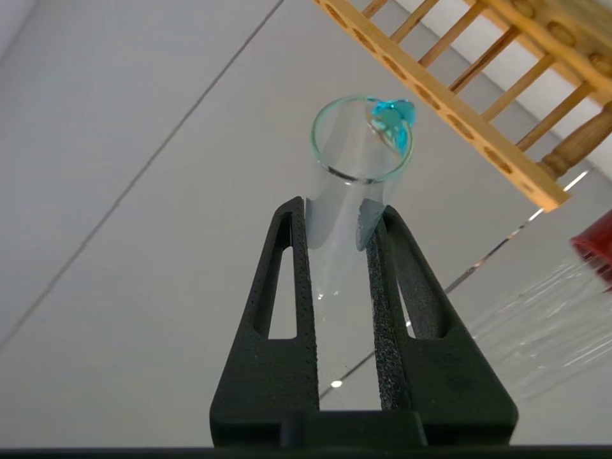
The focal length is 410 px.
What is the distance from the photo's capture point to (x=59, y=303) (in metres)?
0.66

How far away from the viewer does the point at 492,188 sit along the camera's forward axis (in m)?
0.43

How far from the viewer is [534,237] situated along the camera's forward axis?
419 millimetres

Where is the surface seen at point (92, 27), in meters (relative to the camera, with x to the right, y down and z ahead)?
(-0.338, -0.319, 0.638)

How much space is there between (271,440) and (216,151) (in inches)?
20.50

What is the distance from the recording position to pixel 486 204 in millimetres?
436

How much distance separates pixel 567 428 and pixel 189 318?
456 millimetres

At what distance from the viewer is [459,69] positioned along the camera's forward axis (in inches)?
17.66

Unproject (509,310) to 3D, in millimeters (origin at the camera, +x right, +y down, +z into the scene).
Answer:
(210, 84, 426)

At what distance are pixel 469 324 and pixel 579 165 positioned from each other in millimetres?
194

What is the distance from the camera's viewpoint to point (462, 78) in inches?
10.86

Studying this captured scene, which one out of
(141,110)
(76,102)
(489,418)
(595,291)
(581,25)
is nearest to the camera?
(489,418)

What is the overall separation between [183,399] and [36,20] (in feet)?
2.18

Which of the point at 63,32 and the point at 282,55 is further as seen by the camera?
the point at 63,32

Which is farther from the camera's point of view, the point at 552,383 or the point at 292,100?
the point at 292,100

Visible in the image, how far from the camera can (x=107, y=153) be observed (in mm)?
624

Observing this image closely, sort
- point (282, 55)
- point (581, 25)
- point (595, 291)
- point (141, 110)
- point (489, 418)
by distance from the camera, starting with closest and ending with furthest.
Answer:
point (489, 418) < point (581, 25) < point (595, 291) < point (282, 55) < point (141, 110)

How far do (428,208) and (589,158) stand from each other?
159 mm

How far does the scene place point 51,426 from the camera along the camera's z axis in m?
0.67

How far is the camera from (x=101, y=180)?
2.060 feet

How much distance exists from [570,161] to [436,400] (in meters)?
0.21

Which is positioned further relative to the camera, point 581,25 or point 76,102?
point 76,102

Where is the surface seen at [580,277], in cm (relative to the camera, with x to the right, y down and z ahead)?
(27.0, 4.7, 40.4)
